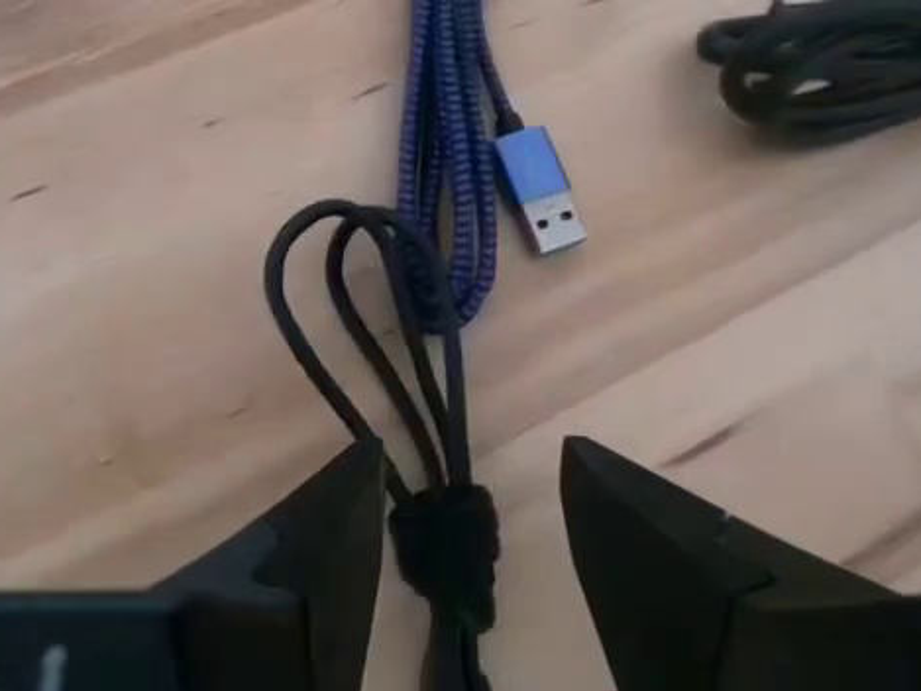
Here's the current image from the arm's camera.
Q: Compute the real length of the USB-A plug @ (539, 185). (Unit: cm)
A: Somewhere around 3 cm.
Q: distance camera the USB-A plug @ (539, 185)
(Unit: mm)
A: Depth: 155 mm.
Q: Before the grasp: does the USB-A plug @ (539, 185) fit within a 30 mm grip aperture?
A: yes
